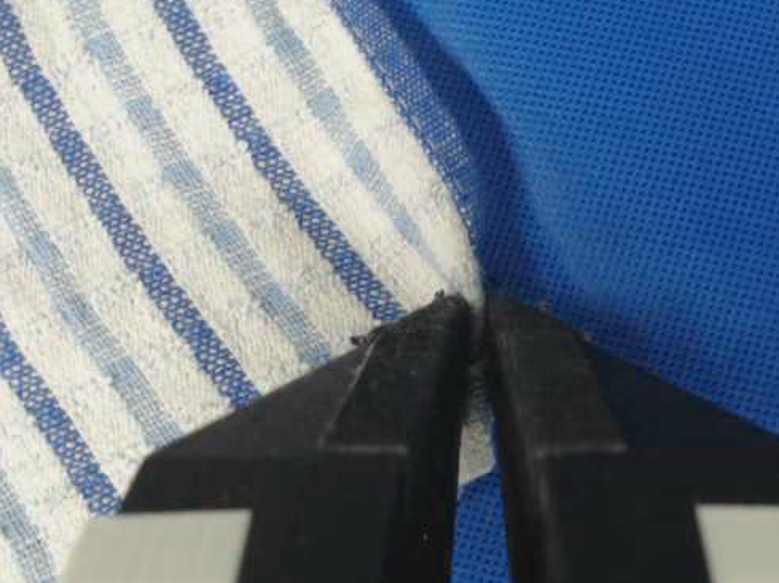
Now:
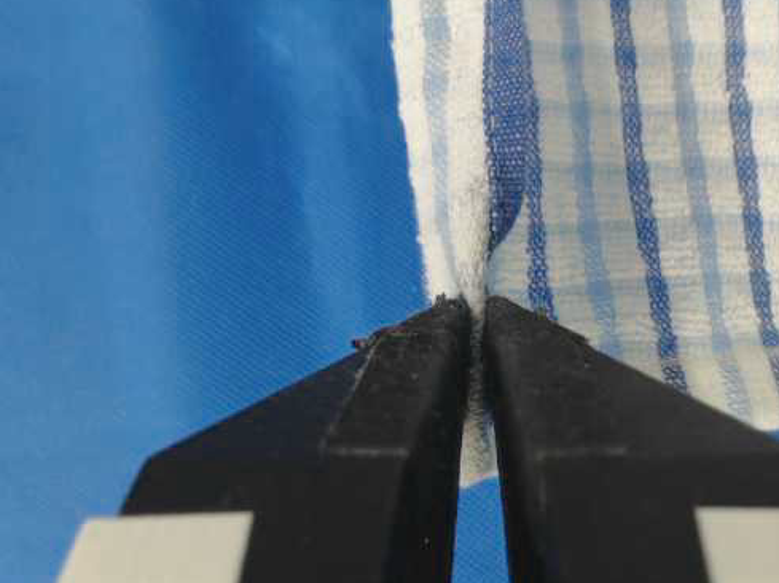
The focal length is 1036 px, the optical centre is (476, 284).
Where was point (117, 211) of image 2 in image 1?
out of view
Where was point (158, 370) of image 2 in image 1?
out of view
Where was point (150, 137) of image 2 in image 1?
out of view
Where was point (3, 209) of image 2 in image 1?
out of view
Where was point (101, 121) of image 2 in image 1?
out of view
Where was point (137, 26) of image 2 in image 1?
out of view
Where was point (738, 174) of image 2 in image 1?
out of view
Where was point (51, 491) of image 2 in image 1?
out of view
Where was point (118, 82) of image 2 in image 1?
out of view
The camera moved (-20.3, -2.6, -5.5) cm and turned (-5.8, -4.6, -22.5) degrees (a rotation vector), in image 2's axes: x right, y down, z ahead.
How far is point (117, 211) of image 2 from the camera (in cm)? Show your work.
Match in image 1: out of view, so can't triangulate
Estimated depth ≈ 22.8 cm
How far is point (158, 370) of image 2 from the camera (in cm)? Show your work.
Match in image 1: out of view, so can't triangulate
Estimated depth ≈ 22.7 cm
